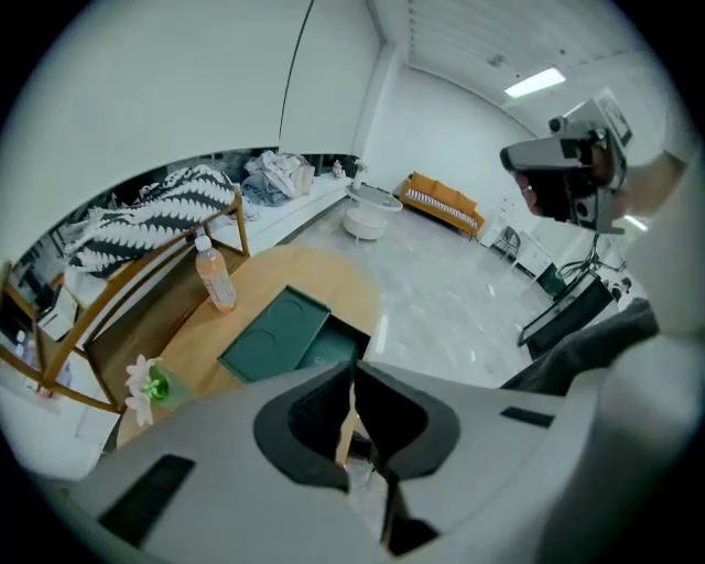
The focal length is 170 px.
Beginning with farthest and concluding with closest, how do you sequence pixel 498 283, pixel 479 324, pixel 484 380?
1. pixel 498 283
2. pixel 479 324
3. pixel 484 380

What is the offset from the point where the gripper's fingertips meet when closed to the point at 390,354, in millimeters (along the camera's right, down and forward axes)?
(230, 400, 874)

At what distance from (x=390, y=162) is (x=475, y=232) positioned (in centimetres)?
235.2

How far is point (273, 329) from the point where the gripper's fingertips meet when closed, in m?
0.308

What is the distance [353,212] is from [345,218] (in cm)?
11.7

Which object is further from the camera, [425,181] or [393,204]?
[425,181]

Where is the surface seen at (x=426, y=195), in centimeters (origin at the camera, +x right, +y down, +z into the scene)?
(158.4, -185.4, 315.0)

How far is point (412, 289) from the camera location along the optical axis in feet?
4.833

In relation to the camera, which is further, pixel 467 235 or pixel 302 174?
pixel 467 235

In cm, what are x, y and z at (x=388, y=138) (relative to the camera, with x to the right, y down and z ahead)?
(73.9, -299.0, 277.8)

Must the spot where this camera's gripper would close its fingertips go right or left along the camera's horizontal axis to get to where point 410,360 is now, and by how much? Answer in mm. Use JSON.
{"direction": "right", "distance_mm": 362}

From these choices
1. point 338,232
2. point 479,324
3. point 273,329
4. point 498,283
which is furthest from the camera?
point 498,283

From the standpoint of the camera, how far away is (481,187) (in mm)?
2884

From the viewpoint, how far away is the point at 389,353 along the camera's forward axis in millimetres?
989

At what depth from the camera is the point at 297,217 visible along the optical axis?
1386 millimetres

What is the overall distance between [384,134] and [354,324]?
12.954 feet

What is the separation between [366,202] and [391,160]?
2.603 metres

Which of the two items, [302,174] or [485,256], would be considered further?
[485,256]

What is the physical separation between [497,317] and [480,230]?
116.58 inches

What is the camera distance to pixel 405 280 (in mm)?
1539

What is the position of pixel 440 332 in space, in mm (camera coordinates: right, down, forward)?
(691, 395, 1199)

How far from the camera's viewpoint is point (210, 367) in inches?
11.64

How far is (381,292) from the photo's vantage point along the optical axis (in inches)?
53.06

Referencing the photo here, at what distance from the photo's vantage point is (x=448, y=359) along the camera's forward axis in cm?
103.9

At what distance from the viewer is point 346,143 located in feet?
6.629

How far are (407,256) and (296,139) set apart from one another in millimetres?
1605

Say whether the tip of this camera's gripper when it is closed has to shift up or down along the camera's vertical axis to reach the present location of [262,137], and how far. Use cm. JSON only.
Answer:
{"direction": "up", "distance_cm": 98.6}
